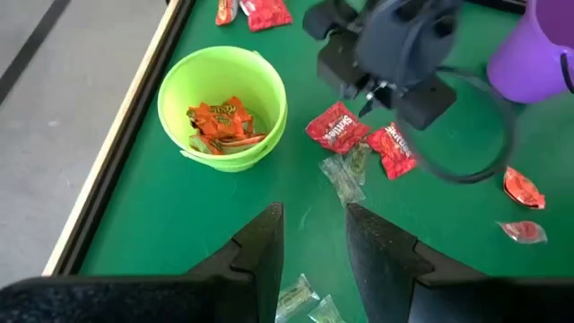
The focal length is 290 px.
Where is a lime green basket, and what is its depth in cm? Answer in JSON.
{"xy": [221, 72], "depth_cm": 38.9}
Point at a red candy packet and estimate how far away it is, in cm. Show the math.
Position in the image: (335, 129)
Edges: (321, 114), (352, 145)
Apparent size = √((352 − 321)² + (145 − 114)²) = 44 px
Physical size ≈ 7.0 cm
Distance = focal length × physical size / apparent size = 290 × 7.0 / 44 = 46.1 cm
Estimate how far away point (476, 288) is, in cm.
4.3
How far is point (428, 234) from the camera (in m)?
0.426
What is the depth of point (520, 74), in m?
0.448
